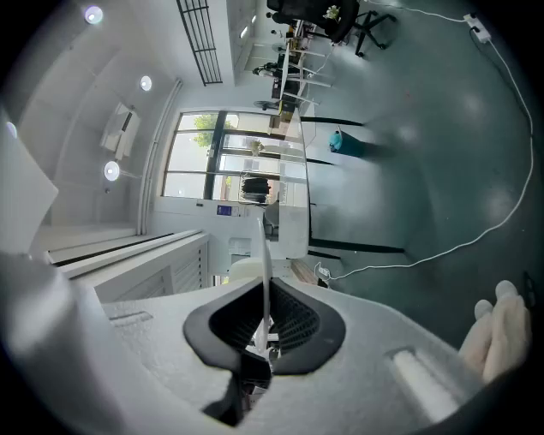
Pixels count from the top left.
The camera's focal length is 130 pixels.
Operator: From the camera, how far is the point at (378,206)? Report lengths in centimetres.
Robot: Roughly 87.5 cm.
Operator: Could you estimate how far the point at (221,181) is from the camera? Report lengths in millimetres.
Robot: Somewhere near 4035 mm.
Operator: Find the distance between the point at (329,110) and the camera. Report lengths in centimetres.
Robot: Depth: 151.9 cm.
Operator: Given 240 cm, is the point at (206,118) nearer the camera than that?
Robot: No
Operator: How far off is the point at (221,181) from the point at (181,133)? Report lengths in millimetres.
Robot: Looks like 2643 mm.
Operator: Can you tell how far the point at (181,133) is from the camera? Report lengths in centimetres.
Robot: 374.7 cm, roughly.
